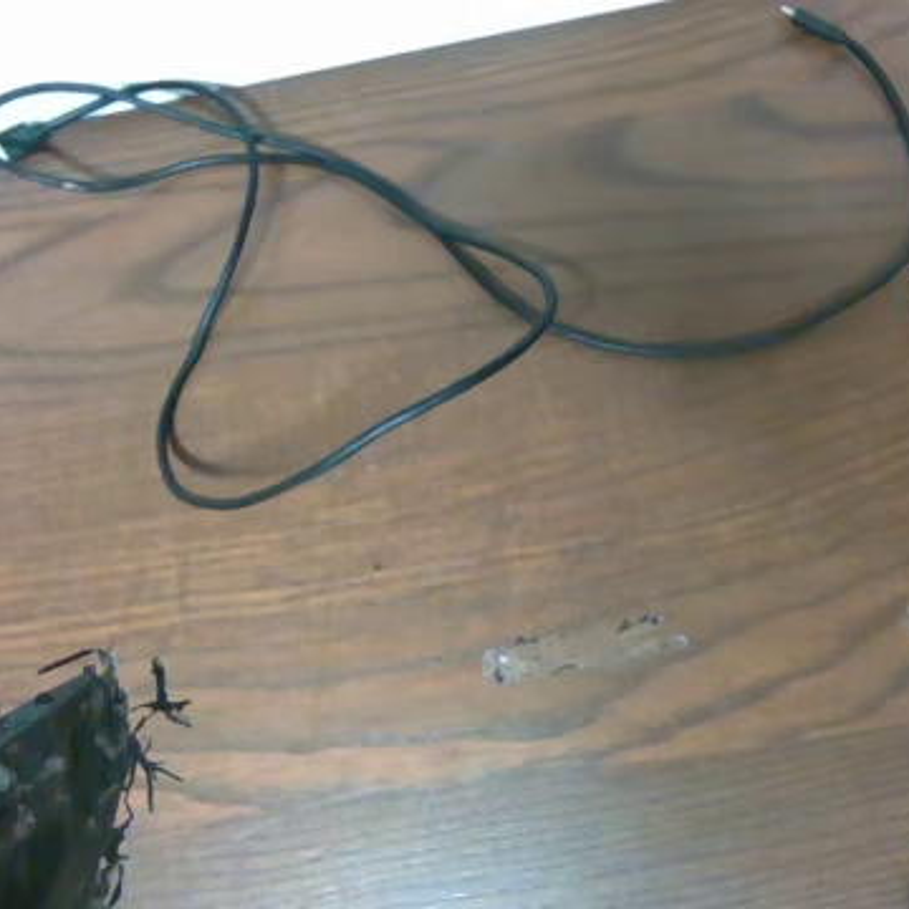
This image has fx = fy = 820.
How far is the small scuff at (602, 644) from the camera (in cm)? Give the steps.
Physical span: about 7.8 cm
Opposite edges: (482, 665), (674, 633)
Span in the image = sqrt((674 - 482)^2 + (665 - 633)^2) = 195 px
Depth = focal length * physical span / span in the image = 820 * 7.8 / 195 = 32.8 cm
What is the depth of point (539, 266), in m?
0.38
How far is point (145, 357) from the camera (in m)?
0.39
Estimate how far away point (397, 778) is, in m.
0.32
